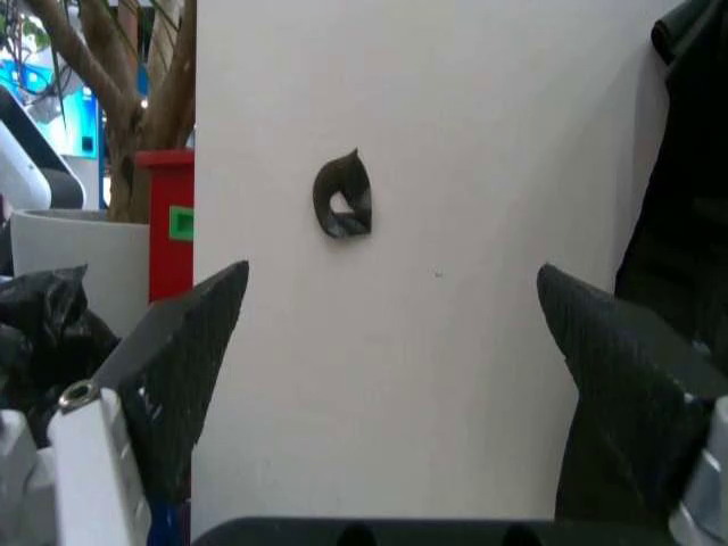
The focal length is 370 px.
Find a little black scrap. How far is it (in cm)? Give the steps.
Pixel: (342, 195)
Opposite edges: (312, 201), (369, 189)
Size in the image = √((369 − 312)² + (201 − 189)²) = 58 px
Actual size ≈ 6.1 cm
Distance from the camera = focal length × actual size ÷ size in the image = 370 × 6.1 ÷ 58 = 38.9 cm
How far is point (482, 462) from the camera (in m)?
0.39
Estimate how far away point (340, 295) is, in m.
0.40
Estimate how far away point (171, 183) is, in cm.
56.8
